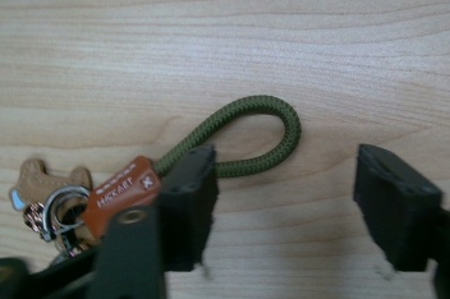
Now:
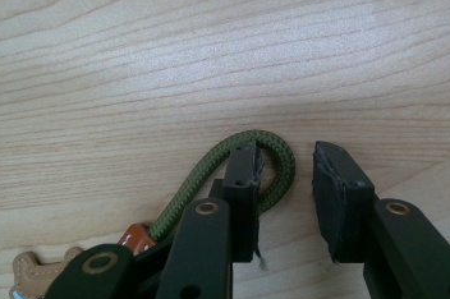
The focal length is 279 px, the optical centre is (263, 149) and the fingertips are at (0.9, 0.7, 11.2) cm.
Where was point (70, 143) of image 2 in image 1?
[95, 54]
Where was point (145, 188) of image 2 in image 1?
[154, 107]
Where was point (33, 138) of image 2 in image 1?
[62, 44]
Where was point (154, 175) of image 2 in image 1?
[165, 96]
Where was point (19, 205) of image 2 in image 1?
[34, 104]
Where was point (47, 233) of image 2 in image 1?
[55, 135]
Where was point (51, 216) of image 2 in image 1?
[62, 120]
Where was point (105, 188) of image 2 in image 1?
[118, 101]
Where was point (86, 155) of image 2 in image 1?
[107, 67]
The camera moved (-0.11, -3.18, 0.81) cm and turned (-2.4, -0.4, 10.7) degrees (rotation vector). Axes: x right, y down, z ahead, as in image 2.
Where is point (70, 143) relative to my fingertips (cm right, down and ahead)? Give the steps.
Match in image 1: (95, 54)
Lens distortion: small
With the camera's turn undone = (95, 54) rotated by (2.4, 0.4, -10.7) degrees = (80, 74)
Parallax in y = 74 − 143 = -69 px
Pixels from centre = 74 − 149 = -75 px
Depth = (focal length × move down − pixels from centre × move ahead) ÷ parallax = (279 × (-3.18) − (-75) × 0.81) ÷ (-69) = (-887.22 − (-60.75)) ÷ (-69) = -826.47 ÷ (-69) = 12.0 cm
Right of the camera = (x − centre x) × depth ÷ focal length = (70 − 263) × 12.0 ÷ 279 = -8.3 cm
Down from the camera = (y − centre y) × depth ÷ focal length = (143 − 149) × 12.0 ÷ 279 = -0.3 cm
Offset = (right, down, depth) − fingertips = (-8.3, -0.3, 12.0) − (0.9, 0.7, 11.2) = (-9.2, -1.0, 0.8) cm
Is that point where the fingertips would close? no
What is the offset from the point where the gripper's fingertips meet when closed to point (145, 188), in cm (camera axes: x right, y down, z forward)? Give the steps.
Match in image 1: (154, 107)
Lens distortion: small
With the camera's turn undone = (154, 107) rotated by (2.4, 0.4, -10.7) degrees = (149, 116)
Parallax in y = 116 − 188 = -72 px
Pixels from centre = 116 − 149 = -33 px
Depth = (focal length × move down − pixels from centre × move ahead) ÷ parallax = (279 × (-3.18) − (-33) × 0.81) ÷ (-72) = (-887.22 − (-26.73)) ÷ (-72) = -860.49 ÷ (-72) = 12.0 cm
Right of the camera = (x − centre x) × depth ÷ focal length = (145 − 263) × 12.0 ÷ 279 = -5.1 cm
Down from the camera = (y − centre y) × depth ÷ focal length = (188 − 149) × 12.0 ÷ 279 = 1.7 cm
Offset = (right, down, depth) − fingertips = (-5.1, 1.7, 12.0) − (0.9, 0.7, 11.2) = (-6.0, 1.0, 0.8) cm
Is that point where the fingertips would close? no
